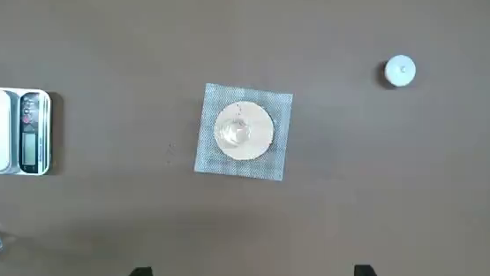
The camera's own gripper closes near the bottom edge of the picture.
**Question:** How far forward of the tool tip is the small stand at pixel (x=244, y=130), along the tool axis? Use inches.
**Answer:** The small stand at pixel (x=244, y=130): 13.1 inches.

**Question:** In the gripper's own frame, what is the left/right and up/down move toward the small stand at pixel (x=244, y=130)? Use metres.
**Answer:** The sideways and vertical offset from the gripper's axis to the small stand at pixel (x=244, y=130) is 0.037 metres to the left and 0.041 metres up.

